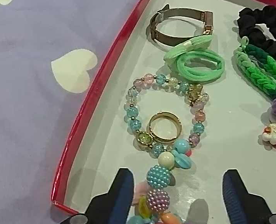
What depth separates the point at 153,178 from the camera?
0.129m

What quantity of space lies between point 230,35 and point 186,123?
12.7 centimetres

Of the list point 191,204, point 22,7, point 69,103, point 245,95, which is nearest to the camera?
point 191,204

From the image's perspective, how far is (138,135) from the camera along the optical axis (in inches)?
6.27

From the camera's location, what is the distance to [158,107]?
0.573ft

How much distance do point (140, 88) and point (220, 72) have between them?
0.072 meters

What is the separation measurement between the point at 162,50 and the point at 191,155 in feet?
0.318

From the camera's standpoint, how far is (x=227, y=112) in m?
0.179

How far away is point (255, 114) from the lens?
0.180m

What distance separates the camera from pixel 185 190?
14.4cm

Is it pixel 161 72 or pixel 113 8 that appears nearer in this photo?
pixel 161 72

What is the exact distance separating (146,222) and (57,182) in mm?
53

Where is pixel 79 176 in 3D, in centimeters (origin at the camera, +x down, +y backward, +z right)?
(3.8, -13.8, -3.6)

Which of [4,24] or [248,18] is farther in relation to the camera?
[248,18]

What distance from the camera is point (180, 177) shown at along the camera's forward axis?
149 millimetres

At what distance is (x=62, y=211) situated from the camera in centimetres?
12.7

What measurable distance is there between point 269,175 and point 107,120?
0.123 meters

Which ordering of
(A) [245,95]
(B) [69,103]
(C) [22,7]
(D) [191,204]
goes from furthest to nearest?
(C) [22,7]
(A) [245,95]
(B) [69,103]
(D) [191,204]

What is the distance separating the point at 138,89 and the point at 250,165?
101 mm

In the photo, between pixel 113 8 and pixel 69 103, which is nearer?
pixel 69 103

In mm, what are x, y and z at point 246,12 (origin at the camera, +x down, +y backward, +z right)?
(-113, -232, 118)

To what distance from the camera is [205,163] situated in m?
0.155

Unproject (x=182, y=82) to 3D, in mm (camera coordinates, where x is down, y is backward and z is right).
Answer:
(-24, -187, 35)
